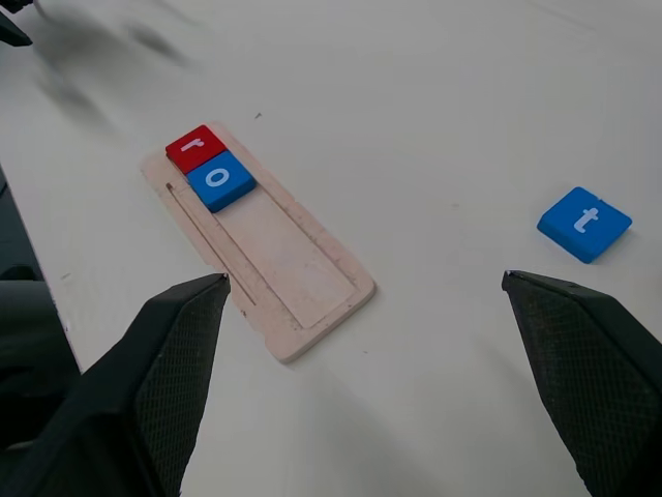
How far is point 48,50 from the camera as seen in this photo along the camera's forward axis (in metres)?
0.35

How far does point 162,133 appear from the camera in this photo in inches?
11.16

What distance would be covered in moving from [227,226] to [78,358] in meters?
0.10

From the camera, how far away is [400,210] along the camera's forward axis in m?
0.23

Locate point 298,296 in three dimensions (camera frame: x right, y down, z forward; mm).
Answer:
(-14, 24, 205)

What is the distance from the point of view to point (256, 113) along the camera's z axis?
0.28 metres

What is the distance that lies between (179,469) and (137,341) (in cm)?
2.4

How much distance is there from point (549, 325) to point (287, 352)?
128 millimetres

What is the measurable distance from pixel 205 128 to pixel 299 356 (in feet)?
0.54

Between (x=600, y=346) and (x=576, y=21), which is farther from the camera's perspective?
(x=576, y=21)

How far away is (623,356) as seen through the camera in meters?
0.06

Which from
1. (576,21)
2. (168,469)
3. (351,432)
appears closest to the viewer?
(168,469)

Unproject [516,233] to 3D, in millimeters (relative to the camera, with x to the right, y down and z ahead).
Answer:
(100, -8, 212)

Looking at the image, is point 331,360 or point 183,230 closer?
point 331,360

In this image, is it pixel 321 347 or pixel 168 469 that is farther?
pixel 321 347

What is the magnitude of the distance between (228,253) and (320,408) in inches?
3.78

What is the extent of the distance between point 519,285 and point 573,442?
0.04 metres

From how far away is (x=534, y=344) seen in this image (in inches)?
3.55

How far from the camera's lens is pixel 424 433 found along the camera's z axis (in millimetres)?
163

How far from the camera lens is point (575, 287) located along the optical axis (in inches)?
3.24

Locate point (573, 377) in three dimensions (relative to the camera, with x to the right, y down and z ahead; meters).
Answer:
(0.046, 0.024, 0.075)

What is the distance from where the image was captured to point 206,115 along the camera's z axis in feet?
0.94

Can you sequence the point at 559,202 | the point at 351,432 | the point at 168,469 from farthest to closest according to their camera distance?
the point at 559,202
the point at 351,432
the point at 168,469
